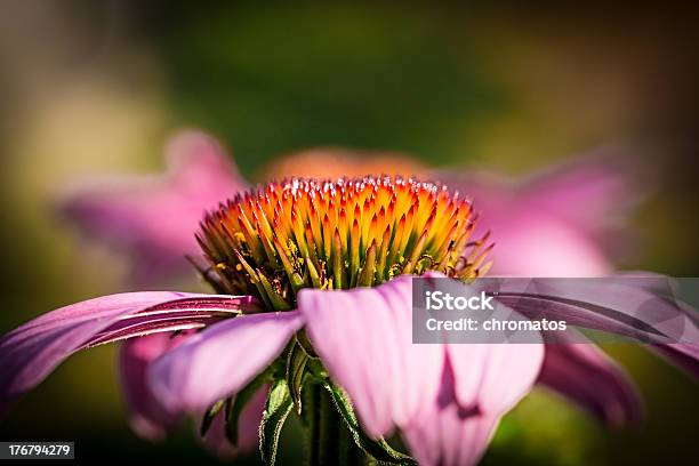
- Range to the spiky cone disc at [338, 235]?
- 15.0 centimeters
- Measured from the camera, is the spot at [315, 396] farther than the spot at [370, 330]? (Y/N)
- Y
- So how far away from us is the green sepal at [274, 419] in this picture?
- 14.0 centimeters
